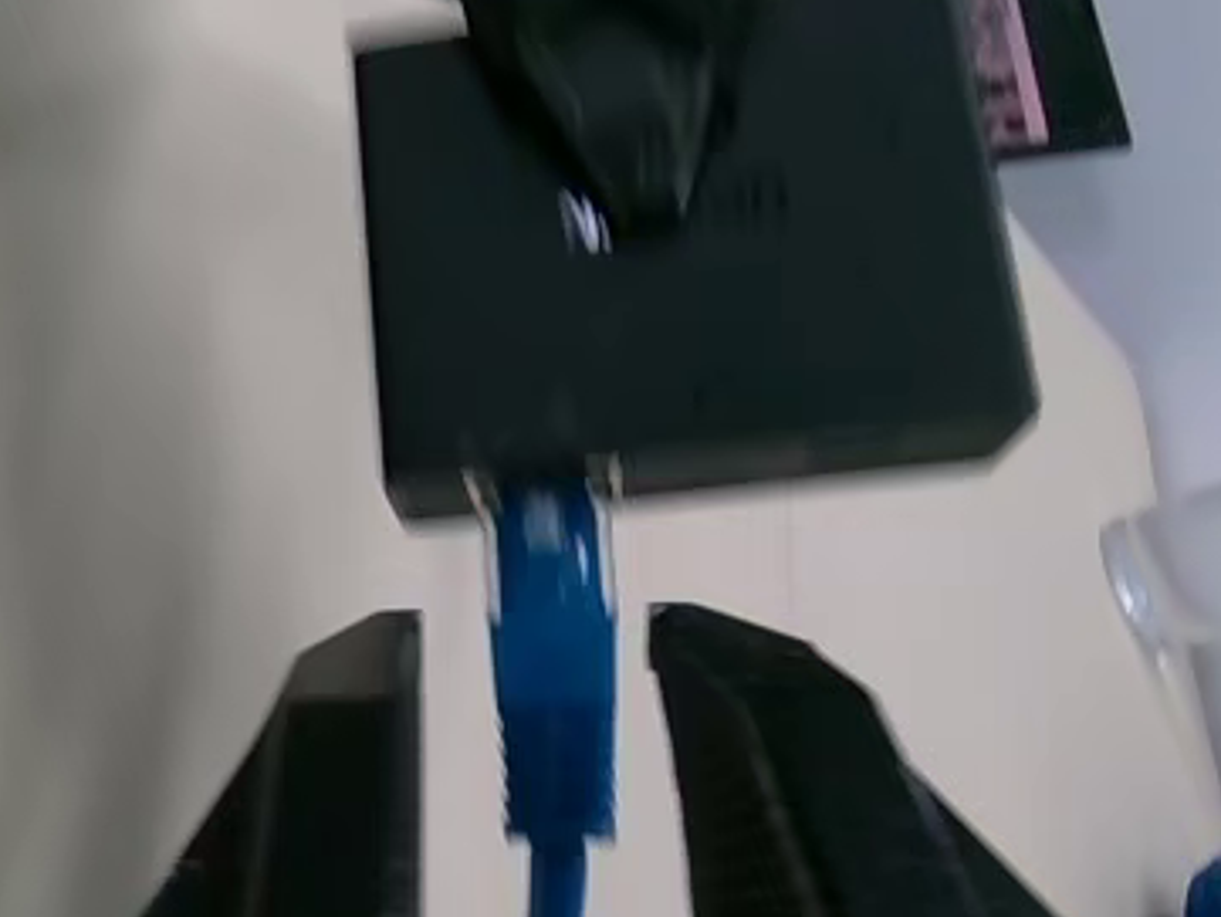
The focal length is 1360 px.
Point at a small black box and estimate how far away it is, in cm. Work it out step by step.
Position in the image: (823, 326)
Edge pixels: (372, 266), (997, 197)
Apparent span = √((997 - 372)² + (266 - 197)²) = 629 px
Actual span ≈ 5.4 cm
Depth = focal length × actual span / apparent span = 1360 × 5.4 / 629 = 11.7 cm
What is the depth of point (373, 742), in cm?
7.9
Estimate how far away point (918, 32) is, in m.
0.117
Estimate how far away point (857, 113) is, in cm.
11.6
